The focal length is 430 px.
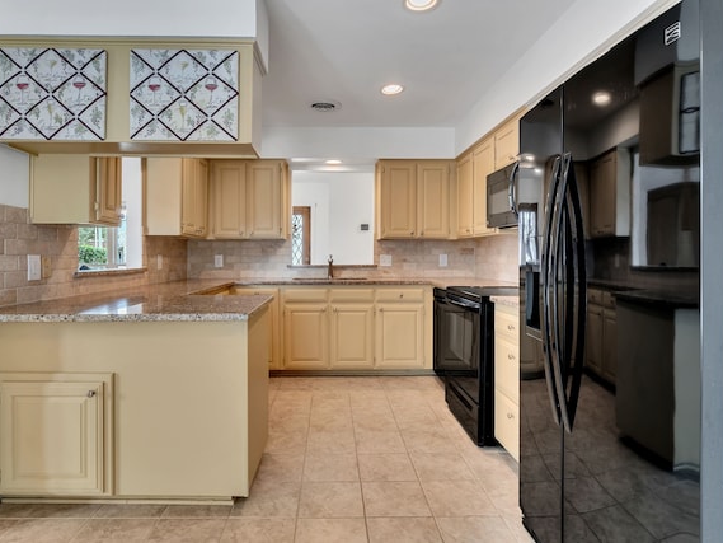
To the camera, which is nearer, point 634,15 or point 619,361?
point 619,361

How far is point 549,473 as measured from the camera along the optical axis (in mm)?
1549

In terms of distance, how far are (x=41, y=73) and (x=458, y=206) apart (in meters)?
3.39

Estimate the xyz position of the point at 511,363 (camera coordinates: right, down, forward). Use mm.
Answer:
(821, 501, 2353)

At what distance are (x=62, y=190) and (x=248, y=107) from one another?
42.0 inches

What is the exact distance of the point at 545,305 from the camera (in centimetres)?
145

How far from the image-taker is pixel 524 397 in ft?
5.79

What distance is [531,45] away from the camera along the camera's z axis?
2.59 meters

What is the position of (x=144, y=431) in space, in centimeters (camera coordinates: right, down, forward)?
(-97, 72, 189)

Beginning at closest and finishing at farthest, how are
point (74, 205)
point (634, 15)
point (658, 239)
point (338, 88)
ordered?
point (658, 239) → point (634, 15) → point (74, 205) → point (338, 88)

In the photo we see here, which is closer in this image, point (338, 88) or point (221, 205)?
point (338, 88)

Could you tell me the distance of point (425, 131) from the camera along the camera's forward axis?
14.0 feet

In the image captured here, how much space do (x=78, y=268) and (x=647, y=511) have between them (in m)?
2.94

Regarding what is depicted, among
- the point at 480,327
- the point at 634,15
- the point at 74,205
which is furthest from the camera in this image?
the point at 480,327

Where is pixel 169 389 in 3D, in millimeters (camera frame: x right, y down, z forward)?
(-860, 529, 1892)

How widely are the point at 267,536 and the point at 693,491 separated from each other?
149 cm

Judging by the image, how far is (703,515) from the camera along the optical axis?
927 mm

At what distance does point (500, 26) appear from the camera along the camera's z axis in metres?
2.40

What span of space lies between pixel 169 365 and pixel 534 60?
8.64 ft

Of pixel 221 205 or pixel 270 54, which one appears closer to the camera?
pixel 270 54

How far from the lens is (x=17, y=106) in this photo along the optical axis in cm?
192

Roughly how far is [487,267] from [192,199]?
2.85 m

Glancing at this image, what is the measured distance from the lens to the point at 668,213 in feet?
3.29
